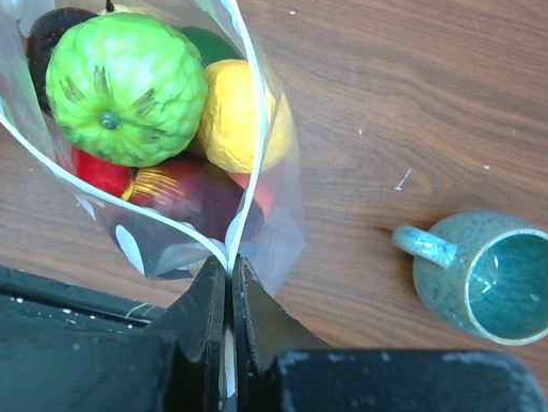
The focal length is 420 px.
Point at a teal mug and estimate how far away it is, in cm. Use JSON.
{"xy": [497, 285], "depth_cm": 38.2}
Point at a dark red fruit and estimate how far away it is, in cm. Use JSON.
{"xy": [188, 193], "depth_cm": 20.9}
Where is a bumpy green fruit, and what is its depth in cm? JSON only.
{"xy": [126, 86], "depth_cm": 17.1}
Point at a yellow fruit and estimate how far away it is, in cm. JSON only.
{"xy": [242, 113], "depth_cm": 20.4}
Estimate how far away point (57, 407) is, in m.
0.03
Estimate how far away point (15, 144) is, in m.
0.35
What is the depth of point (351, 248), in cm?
38.8
